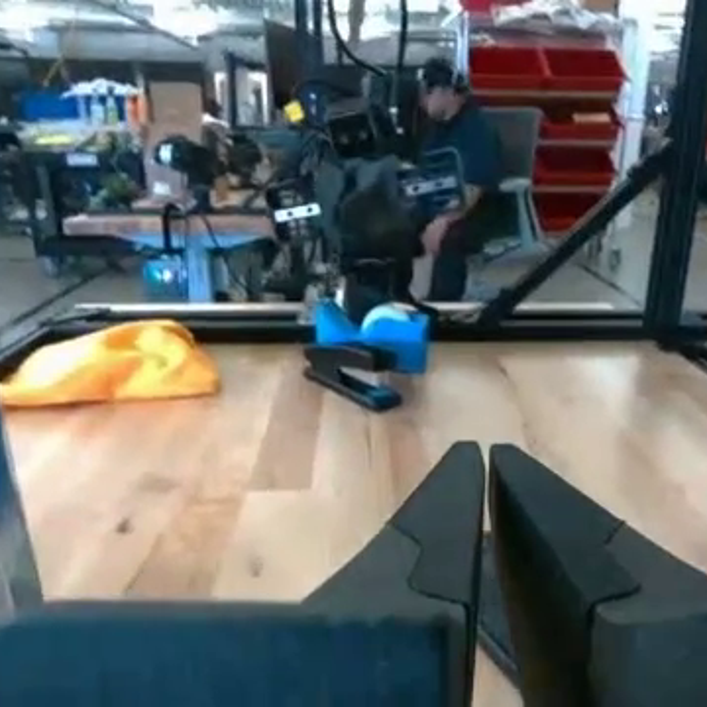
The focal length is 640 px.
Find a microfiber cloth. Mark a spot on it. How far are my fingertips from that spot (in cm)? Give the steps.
Where the fingertips would meet: pixel (489, 471), depth: about 11.0 cm
Microfiber cloth: pixel (136, 362), depth: about 61.1 cm
Ahead = object depth - fingertip depth = 61.1 - 11.0 = 50.1 cm
Right of the fingertips: about -29.4 cm
Down from the fingertips: about -1.6 cm
Total distance = sqrt(ahead^2 + right^2 + down^2) = sqrt(50.1^2 + (-29.4)^2 + (-1.6)^2) = 58.1 cm
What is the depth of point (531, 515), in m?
0.079
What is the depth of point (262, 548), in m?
0.388
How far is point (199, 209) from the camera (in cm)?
231.8
